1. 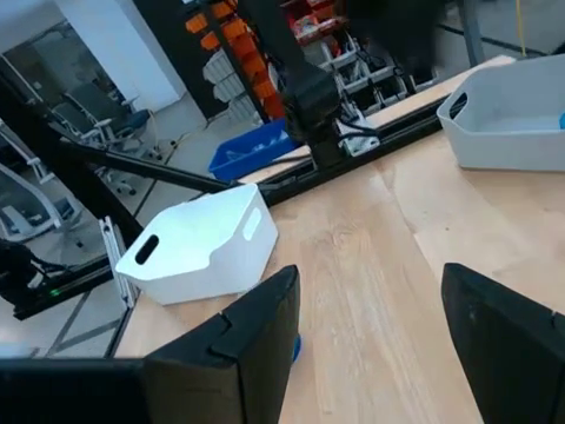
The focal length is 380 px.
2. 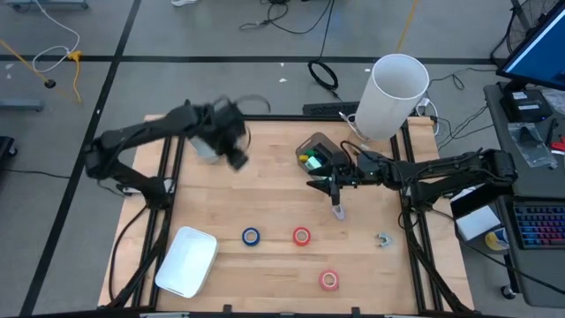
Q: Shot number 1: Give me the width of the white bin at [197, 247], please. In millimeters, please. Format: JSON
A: {"estimate_mm": 218}
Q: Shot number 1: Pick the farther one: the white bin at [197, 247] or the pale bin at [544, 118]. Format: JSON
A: {"estimate": "white bin"}
